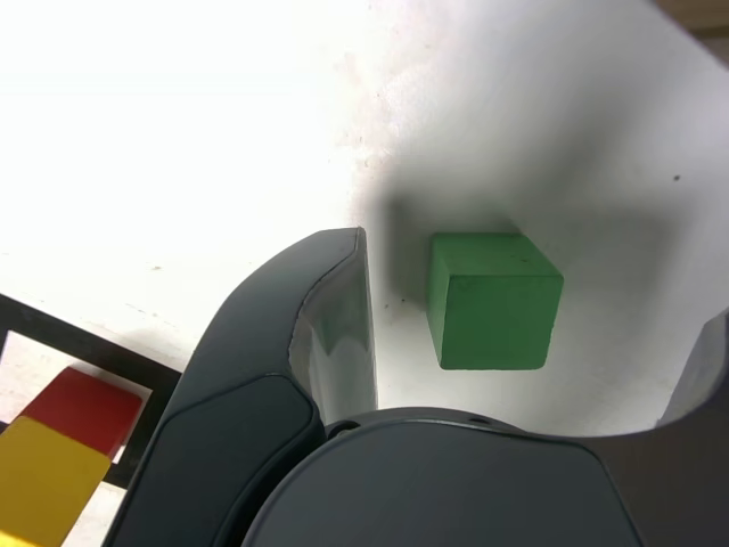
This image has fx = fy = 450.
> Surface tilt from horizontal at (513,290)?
3°
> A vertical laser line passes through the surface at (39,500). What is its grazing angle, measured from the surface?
2°
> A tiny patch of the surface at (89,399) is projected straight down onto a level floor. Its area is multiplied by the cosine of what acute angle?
88°
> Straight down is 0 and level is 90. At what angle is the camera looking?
26°
